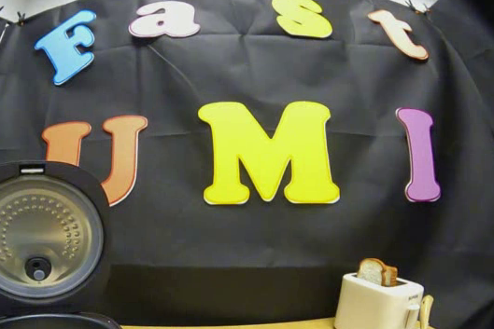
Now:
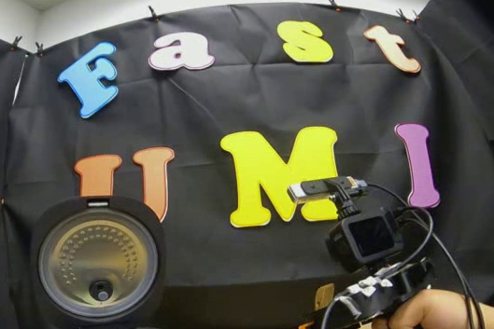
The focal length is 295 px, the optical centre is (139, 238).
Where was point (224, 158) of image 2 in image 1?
[201, 129]
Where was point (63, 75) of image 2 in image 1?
[40, 43]
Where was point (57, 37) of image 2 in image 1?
[41, 7]
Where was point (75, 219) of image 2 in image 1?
[8, 187]
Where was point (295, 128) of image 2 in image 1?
[284, 101]
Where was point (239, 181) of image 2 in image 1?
[216, 154]
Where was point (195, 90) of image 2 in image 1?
[176, 58]
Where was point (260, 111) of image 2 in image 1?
[245, 81]
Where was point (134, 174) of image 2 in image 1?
[104, 143]
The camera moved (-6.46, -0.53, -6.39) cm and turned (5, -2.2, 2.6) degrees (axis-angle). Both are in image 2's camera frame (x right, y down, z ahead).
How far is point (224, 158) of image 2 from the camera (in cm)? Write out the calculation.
Match in image 1: (201, 129)
Lens distortion: too large to triangulate
Estimated depth: about 73.9 cm
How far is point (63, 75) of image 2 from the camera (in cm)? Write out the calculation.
Match in image 1: (40, 43)
Lens distortion: too large to triangulate
Estimated depth: about 94.3 cm
